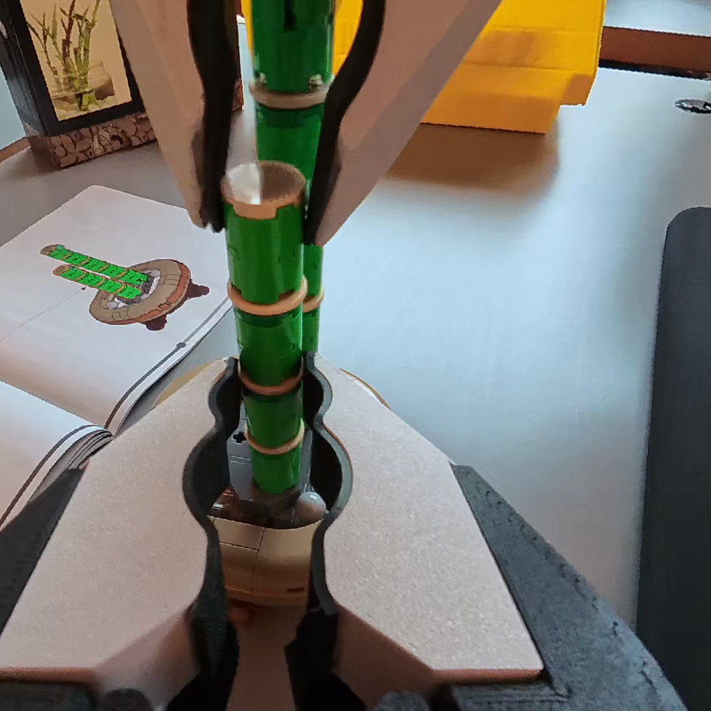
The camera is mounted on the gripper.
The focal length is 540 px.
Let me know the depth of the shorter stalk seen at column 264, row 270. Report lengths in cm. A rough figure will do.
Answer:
approx. 11 centimeters
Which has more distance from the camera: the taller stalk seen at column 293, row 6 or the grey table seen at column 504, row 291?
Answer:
the grey table
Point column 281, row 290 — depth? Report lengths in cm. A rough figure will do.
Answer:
approx. 11 centimeters
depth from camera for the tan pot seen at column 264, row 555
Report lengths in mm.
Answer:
approx. 153 millimeters
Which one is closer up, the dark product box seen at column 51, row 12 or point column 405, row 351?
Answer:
point column 405, row 351
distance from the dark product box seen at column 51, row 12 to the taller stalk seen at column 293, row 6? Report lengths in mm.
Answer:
approx. 390 millimeters
